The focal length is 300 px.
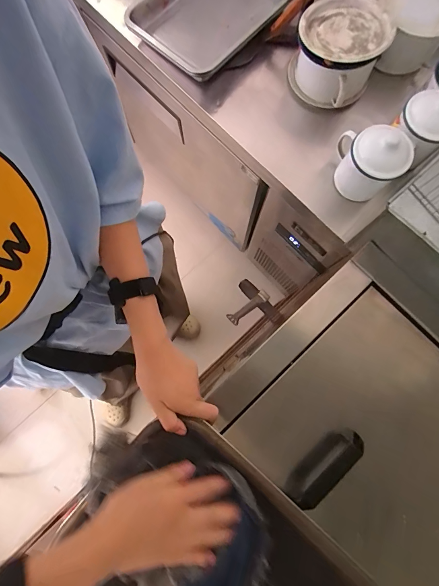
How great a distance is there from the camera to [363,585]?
1.140 ft

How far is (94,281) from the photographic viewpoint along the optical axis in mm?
414

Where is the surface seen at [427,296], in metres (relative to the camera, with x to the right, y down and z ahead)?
(0.366, 0.005, 0.544)

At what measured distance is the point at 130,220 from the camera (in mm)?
356

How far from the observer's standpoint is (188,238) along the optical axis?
5.145 feet

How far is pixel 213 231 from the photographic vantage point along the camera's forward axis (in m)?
1.476

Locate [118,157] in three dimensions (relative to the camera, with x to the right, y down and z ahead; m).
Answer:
(-0.103, -0.138, 0.298)

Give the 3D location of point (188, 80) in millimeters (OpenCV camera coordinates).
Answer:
(-72, -492, 677)

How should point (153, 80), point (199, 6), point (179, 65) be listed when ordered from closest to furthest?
1. point (179, 65)
2. point (153, 80)
3. point (199, 6)

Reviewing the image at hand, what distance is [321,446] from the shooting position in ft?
1.568

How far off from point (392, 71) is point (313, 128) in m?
0.249

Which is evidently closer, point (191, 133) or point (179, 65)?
point (179, 65)

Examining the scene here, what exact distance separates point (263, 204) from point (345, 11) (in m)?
0.402

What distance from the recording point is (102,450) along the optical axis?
343 mm

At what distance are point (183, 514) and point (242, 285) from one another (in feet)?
1.503

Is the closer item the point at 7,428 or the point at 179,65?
the point at 179,65

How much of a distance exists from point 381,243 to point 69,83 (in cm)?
50.0

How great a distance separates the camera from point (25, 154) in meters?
0.218

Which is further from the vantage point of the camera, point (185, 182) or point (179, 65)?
point (185, 182)

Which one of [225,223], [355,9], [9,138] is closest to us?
[9,138]

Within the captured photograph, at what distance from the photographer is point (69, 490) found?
4.041 feet

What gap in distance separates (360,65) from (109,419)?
1337mm

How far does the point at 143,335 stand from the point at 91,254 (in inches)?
4.43
